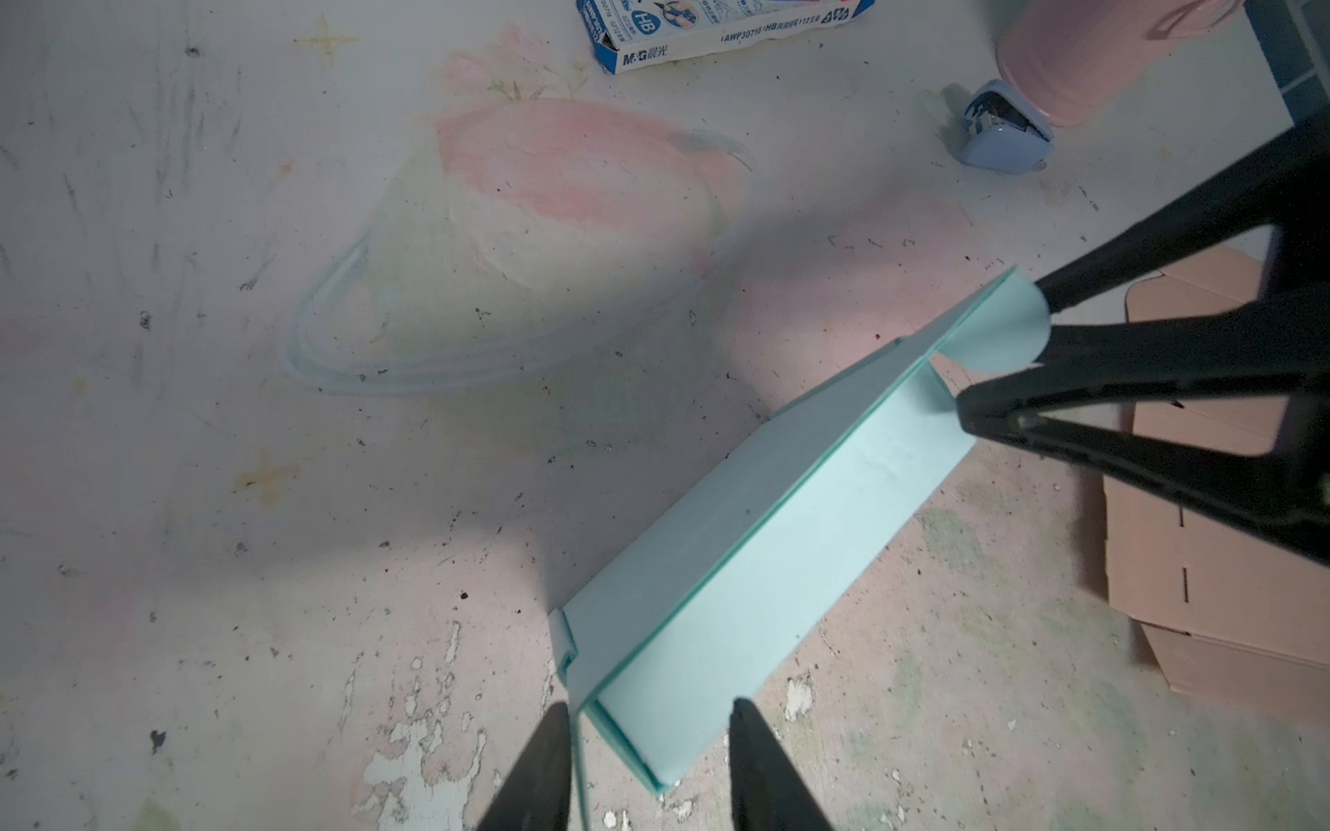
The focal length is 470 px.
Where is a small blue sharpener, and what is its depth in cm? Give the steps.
Pixel: (1004, 133)
Edge pixels: (965, 108), (1040, 166)
Apparent span = sqrt((1040 - 965)**2 + (166 - 108)**2) = 95 px
Real span ~ 6.3 cm
Distance from the camera = focal length * real span / apparent span = 470 * 6.3 / 95 = 31.2 cm
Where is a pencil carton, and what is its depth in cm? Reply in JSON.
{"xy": [720, 28], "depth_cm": 28.6}
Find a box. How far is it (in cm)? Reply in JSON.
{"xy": [756, 532], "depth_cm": 12.3}
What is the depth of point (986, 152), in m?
0.32
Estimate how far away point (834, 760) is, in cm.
23.5
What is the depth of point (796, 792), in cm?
6.9
